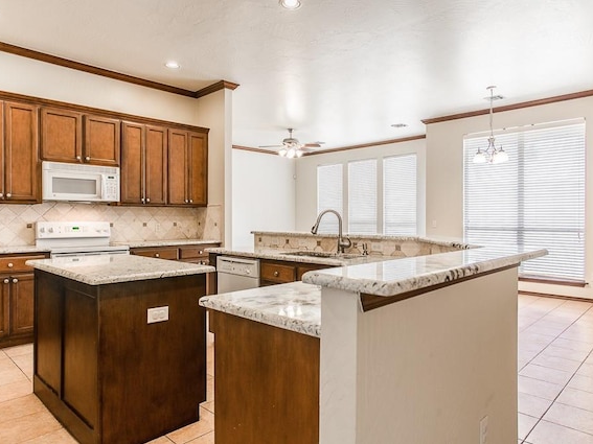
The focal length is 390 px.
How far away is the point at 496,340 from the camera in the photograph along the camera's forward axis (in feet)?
5.51

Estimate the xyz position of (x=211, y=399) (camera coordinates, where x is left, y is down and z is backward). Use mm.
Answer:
(565, 1191, -2667)

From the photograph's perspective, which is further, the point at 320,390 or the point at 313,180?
the point at 313,180

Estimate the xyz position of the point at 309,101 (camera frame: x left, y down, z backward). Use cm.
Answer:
(-19, -176, -577)

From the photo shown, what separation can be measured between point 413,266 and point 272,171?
891 centimetres

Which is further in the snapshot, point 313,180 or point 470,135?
point 313,180

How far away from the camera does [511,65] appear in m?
4.24

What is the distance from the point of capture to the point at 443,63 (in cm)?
422

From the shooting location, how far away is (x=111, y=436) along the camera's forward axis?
6.68 ft

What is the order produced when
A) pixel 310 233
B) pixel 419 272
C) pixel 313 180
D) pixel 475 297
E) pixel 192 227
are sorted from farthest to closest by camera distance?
pixel 313 180
pixel 192 227
pixel 310 233
pixel 475 297
pixel 419 272

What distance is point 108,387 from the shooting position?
6.69ft

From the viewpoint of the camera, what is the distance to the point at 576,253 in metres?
5.34

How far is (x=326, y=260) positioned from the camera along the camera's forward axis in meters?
3.17

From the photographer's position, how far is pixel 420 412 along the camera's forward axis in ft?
3.94

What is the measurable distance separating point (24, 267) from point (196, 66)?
8.71 feet

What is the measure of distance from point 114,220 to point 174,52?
6.96 ft

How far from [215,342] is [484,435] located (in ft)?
3.78

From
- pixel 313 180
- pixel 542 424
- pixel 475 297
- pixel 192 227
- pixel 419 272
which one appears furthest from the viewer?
pixel 313 180

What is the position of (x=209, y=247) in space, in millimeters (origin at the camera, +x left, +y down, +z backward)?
(1105, 320, -5087)

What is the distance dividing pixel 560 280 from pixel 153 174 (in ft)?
18.7

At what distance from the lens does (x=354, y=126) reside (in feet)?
24.0

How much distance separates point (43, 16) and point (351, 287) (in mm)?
3775

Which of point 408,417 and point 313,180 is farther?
point 313,180
